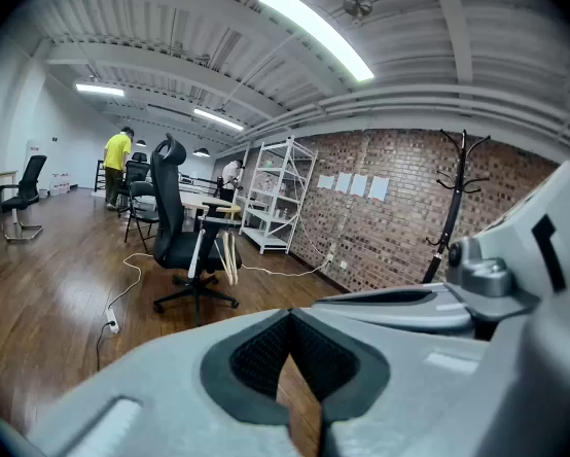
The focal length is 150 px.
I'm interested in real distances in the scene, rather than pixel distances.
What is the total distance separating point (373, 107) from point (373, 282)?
7.500 ft

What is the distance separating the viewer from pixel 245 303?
133.5cm

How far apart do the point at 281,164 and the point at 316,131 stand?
106.6cm

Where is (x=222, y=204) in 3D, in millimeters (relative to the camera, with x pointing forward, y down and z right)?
(1277, -208, -529)

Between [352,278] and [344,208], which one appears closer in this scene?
[352,278]

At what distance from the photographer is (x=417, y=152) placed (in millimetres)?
1418

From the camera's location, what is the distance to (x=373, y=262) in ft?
5.701

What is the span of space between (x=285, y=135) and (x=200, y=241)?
3585 millimetres

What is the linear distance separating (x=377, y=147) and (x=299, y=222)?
5.622 ft

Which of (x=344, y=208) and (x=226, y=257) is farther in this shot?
(x=344, y=208)

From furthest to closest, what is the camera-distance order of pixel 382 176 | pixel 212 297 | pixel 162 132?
1. pixel 162 132
2. pixel 382 176
3. pixel 212 297

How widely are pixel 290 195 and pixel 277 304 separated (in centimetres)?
216.9

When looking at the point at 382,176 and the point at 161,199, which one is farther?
the point at 382,176

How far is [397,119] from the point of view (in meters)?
1.579

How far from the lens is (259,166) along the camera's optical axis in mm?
4040

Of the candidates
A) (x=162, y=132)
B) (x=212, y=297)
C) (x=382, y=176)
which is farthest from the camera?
(x=162, y=132)

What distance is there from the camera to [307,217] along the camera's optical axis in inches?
105.20

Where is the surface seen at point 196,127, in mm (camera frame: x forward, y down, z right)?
(4378, -3439, -3003)

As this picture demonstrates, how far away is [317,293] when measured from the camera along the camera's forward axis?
182.3cm

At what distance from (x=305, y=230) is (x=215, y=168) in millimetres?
4994

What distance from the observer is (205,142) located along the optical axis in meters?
4.954

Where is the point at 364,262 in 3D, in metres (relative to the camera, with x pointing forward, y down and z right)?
(1.829, 0.438, 1.020)

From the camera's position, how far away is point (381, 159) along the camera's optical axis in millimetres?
1769
